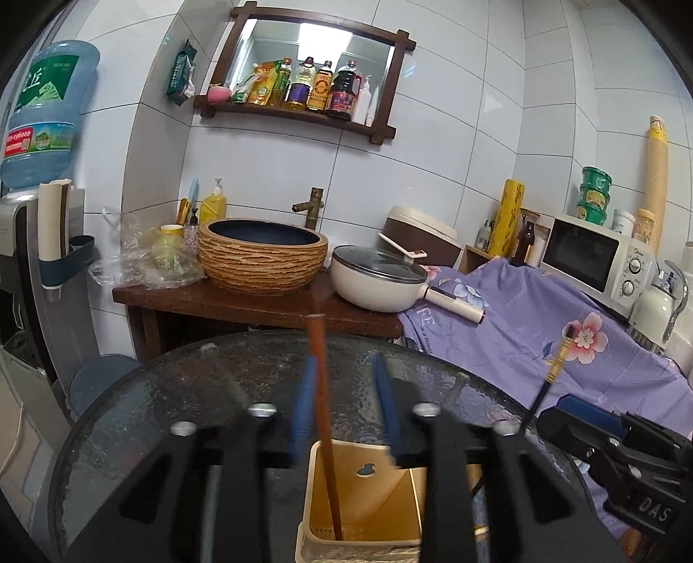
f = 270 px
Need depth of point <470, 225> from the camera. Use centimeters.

In camera coordinates, point <470, 225> has a depth of 115.2 cm.

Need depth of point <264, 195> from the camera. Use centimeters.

In camera coordinates, point <264, 195> has a depth of 92.9 cm.

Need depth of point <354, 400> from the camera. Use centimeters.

In camera coordinates, point <354, 400> has a depth of 40.4 cm.

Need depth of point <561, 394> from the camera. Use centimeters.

In camera coordinates, point <561, 394> has a depth of 49.4 cm.

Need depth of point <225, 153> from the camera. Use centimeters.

In camera coordinates, point <225, 153> has a depth of 83.1 cm.

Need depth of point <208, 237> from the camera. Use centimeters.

In camera coordinates, point <208, 237> has a depth of 58.6 cm.

